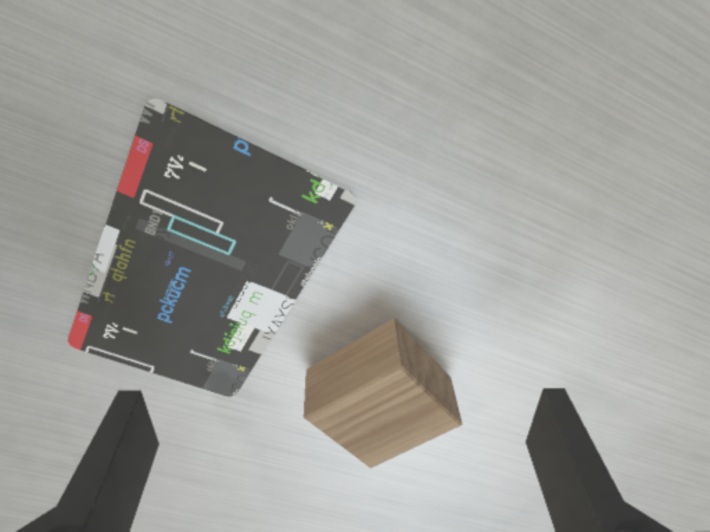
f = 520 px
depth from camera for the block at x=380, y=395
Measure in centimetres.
14.6
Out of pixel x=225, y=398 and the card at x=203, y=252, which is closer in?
card at x=203, y=252
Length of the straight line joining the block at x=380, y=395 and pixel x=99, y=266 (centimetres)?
8.5
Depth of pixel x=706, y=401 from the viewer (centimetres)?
18.5
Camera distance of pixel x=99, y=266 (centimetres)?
14.1
